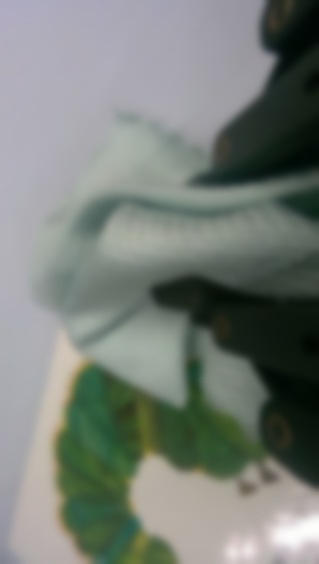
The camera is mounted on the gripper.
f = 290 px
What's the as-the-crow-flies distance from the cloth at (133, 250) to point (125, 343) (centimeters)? 3.6 cm
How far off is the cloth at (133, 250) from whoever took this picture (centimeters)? 7.6 cm
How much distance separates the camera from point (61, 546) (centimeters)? 14.0 cm
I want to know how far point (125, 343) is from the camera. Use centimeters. 9.7 cm
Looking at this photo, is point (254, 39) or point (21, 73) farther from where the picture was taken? Point (21, 73)
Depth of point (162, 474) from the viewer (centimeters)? 11.8 cm
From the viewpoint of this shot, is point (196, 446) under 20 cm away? Yes
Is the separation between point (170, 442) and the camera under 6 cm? No
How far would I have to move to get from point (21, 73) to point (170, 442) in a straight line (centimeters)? 21.5 cm
